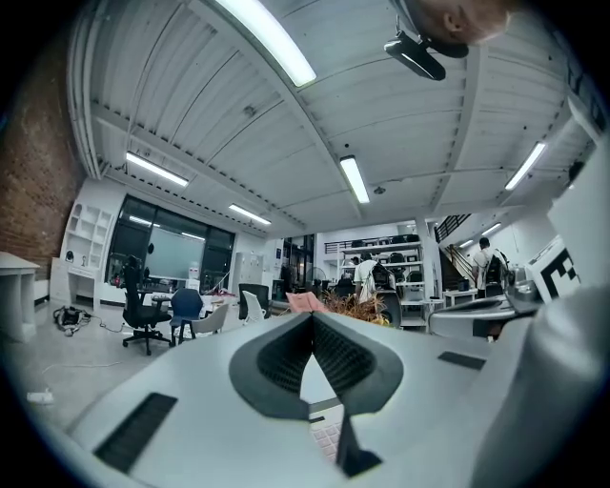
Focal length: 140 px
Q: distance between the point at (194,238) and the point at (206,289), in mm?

1455 mm

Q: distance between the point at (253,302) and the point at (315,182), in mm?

2211 mm

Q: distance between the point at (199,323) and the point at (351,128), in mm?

2611 mm

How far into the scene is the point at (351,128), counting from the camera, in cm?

144.1 cm

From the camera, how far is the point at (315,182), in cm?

252.7 cm

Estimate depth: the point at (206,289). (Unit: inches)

135.5 in

